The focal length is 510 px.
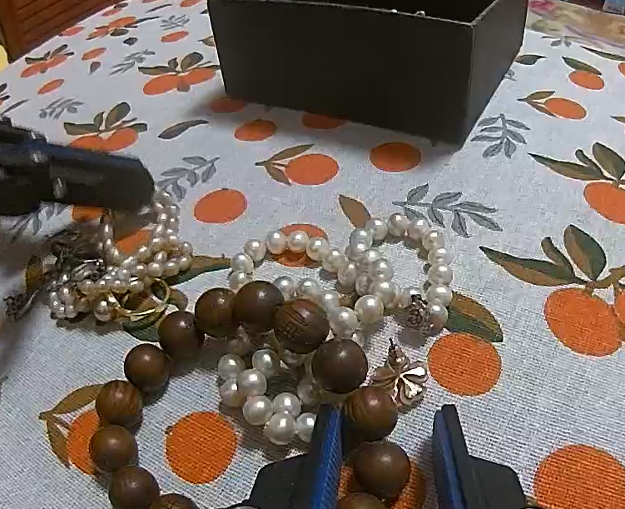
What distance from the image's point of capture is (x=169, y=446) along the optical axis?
0.13 meters

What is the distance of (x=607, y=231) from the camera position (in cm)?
16.7

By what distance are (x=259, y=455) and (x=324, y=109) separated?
16.2cm

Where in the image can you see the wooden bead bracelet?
(225, 336)

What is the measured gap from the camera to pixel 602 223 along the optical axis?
6.72 inches

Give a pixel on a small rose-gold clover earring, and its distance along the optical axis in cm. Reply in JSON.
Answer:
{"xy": [401, 379], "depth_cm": 13.1}

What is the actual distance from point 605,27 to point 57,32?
1.26 metres

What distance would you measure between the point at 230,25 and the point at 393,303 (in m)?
0.16

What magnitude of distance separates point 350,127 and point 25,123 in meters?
0.21

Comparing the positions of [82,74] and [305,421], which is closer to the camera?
[305,421]

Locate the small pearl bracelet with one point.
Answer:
[133, 269]

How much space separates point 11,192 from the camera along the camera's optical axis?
4.96 inches

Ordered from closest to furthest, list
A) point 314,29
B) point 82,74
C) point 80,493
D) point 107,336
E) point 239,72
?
point 80,493
point 107,336
point 314,29
point 239,72
point 82,74

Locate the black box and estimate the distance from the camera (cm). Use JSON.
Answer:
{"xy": [366, 44], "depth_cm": 19.7}

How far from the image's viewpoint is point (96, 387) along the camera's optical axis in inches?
5.70

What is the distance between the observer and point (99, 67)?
12.79 inches

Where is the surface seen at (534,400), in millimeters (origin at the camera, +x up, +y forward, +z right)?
(-39, 126, 60)

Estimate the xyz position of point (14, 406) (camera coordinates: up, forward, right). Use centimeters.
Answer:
(-4.6, 14.2, -9.9)

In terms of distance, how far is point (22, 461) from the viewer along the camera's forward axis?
12.8 centimetres

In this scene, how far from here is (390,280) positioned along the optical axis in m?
0.15

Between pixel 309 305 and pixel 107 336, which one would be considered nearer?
pixel 309 305
